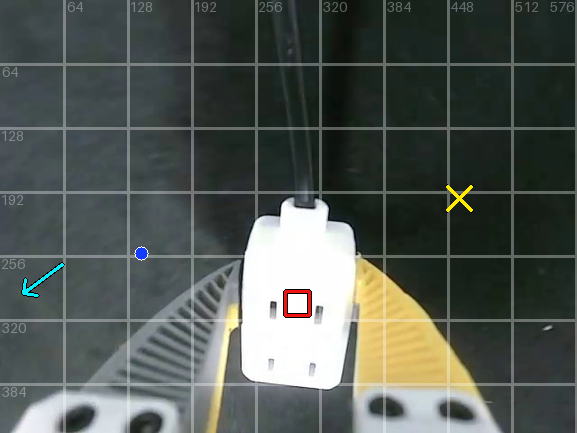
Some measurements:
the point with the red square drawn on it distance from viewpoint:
10.8cm.
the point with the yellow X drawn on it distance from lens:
11.7cm.
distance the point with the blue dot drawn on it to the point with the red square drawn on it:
5.2cm.
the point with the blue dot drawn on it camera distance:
12.6cm.
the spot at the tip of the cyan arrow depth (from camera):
13.4cm.
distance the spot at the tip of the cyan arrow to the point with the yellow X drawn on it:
13.9cm.
